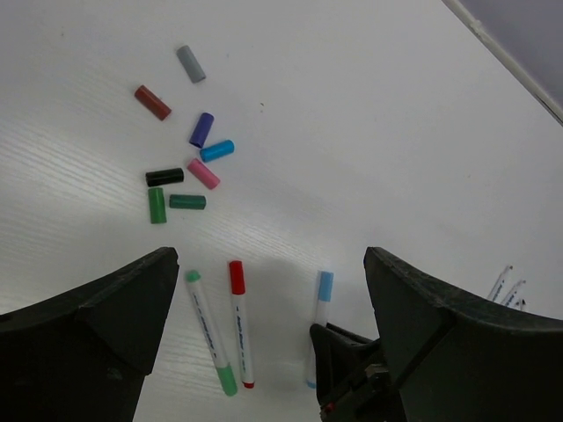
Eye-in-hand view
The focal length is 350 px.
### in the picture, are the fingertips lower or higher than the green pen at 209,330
higher

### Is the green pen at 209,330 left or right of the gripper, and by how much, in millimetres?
61 left

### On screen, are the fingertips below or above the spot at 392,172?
below

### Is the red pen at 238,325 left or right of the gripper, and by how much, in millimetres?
37 left

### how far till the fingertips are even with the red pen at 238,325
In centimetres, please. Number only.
4.3

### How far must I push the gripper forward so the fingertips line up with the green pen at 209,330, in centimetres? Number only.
3.4

